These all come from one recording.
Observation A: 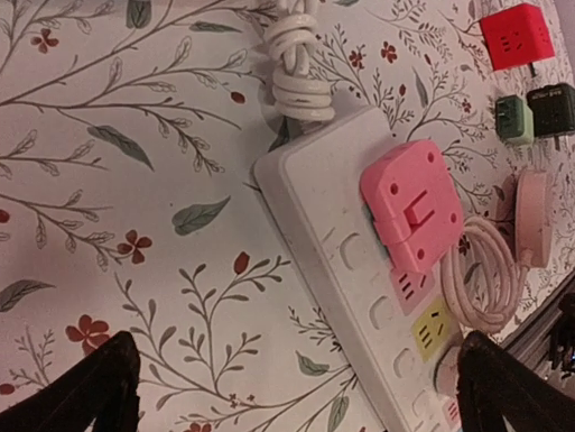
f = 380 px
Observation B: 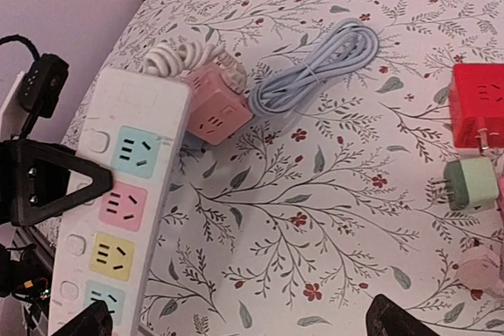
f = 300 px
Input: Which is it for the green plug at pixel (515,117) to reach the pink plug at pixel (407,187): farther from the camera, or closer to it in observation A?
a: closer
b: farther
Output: a: closer
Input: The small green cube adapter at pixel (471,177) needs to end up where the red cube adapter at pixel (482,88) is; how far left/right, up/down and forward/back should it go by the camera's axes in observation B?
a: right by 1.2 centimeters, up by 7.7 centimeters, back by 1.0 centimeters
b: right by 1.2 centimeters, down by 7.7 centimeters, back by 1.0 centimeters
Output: a: right by 1.2 centimeters, up by 7.7 centimeters, back by 1.0 centimeters
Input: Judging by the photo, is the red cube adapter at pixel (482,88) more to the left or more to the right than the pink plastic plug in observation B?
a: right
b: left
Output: a: right
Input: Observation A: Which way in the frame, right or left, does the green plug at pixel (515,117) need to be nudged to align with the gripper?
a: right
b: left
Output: b: left
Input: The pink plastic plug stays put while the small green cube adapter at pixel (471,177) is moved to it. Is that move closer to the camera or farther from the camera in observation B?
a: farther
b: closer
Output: a: farther
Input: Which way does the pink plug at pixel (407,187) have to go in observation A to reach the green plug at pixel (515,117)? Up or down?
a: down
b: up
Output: b: up
